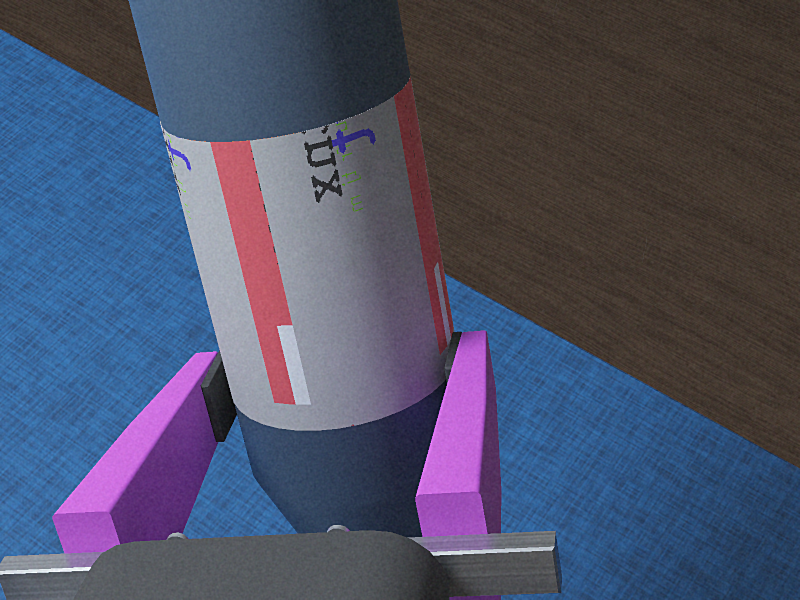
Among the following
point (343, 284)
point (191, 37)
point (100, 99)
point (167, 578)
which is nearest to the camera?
point (167, 578)

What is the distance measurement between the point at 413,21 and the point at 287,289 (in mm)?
1630

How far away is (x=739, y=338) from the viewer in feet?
5.122

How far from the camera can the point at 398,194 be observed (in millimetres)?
305

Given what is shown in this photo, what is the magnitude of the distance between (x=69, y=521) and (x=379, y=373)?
8.0 centimetres

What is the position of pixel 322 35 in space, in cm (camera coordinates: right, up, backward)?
(-1.6, 5.6, -28.1)

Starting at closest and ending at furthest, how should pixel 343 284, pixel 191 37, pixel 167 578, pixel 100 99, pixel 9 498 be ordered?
pixel 167 578
pixel 191 37
pixel 343 284
pixel 9 498
pixel 100 99

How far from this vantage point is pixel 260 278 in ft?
0.997

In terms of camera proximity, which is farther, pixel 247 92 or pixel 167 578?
pixel 247 92

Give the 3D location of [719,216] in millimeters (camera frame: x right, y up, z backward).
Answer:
(403, 105, -1673)

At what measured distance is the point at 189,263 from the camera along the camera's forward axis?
2.008 feet

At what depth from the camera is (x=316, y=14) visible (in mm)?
278

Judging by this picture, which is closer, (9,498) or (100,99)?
(9,498)

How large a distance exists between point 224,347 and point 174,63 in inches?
2.94

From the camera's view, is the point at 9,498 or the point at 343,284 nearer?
the point at 343,284

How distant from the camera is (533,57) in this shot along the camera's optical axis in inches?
72.55

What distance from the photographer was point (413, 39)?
6.111ft

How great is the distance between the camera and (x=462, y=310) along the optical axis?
597 mm

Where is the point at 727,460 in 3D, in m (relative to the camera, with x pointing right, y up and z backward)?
(0.136, -0.067, -0.552)

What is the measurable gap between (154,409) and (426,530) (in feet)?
0.283

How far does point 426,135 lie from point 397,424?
1451 mm

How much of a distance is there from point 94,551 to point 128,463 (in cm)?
2.2

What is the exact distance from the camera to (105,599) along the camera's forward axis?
25.3 centimetres
